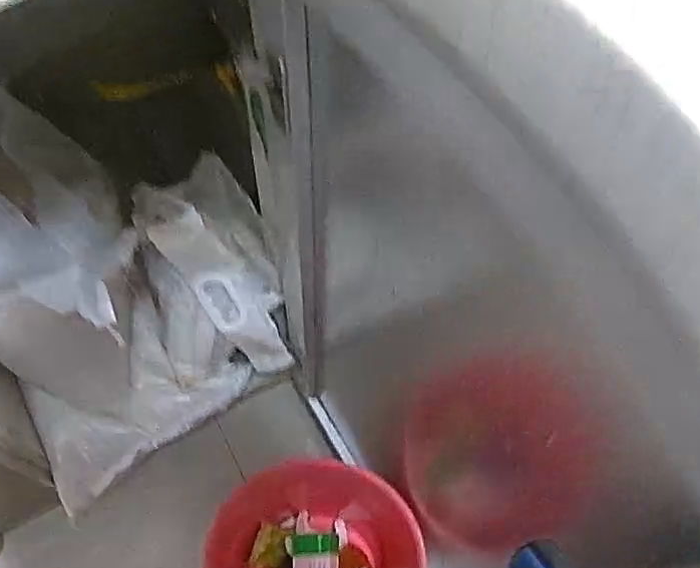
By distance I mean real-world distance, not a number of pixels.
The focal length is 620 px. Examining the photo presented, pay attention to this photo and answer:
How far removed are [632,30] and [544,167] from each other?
5.9 centimetres

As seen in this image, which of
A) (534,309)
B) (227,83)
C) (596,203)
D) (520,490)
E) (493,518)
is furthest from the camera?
(227,83)

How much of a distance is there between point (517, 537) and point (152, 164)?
476mm

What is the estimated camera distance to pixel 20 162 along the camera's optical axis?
454mm

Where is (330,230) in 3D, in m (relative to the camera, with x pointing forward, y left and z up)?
(0.423, 0.013, 0.037)

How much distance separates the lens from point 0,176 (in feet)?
1.45

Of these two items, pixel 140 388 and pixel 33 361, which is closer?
pixel 33 361

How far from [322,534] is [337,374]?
0.22m

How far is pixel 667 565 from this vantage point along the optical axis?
0.612 ft

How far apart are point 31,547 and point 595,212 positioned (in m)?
0.88

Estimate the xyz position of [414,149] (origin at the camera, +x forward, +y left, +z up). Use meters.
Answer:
(0.246, -0.027, 0.056)

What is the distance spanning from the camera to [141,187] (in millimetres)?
565

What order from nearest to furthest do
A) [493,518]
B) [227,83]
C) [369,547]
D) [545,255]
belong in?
[545,255]
[493,518]
[227,83]
[369,547]

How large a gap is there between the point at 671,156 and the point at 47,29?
0.45 m

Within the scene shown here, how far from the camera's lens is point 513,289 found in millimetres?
228

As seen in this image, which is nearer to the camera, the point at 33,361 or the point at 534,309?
the point at 534,309

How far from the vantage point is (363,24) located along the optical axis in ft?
0.69

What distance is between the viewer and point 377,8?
192mm

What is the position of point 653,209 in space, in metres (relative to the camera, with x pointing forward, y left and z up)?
(0.121, -0.067, 0.018)

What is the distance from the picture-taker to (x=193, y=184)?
58.8 cm

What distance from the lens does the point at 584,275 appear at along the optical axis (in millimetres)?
169

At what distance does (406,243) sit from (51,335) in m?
0.38

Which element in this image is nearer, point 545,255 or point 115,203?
point 545,255
